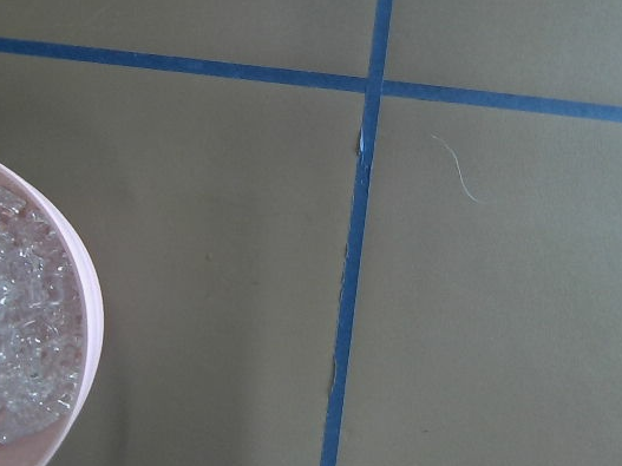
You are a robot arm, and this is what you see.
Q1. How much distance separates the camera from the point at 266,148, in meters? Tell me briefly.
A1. Looks like 0.365 metres.

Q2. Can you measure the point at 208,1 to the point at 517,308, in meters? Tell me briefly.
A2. ~0.291 metres

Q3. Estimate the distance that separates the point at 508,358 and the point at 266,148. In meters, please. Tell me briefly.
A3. Close to 0.211 metres.

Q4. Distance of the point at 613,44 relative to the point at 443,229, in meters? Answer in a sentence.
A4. The distance is about 0.167 metres.

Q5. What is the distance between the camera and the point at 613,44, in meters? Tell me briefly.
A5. Close to 0.368 metres.

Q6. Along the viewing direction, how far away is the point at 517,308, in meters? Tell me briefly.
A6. 0.364 metres from the camera.

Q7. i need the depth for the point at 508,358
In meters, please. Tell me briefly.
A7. 0.363 metres from the camera.

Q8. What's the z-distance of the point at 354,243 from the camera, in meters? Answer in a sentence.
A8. It's roughly 0.363 metres from the lens.

